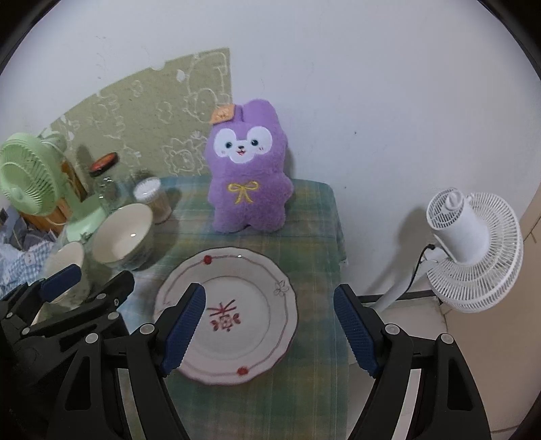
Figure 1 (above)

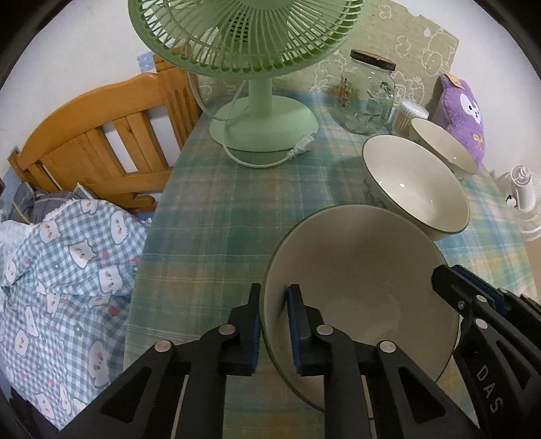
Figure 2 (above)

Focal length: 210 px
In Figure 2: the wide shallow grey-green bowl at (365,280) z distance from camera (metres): 0.143
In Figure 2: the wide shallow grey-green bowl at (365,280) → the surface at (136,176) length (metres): 0.636
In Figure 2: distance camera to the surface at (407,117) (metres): 0.258
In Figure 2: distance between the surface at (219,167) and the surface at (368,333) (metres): 0.239
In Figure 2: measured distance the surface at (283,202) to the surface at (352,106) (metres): 0.204
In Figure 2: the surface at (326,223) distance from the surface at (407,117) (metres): 0.305
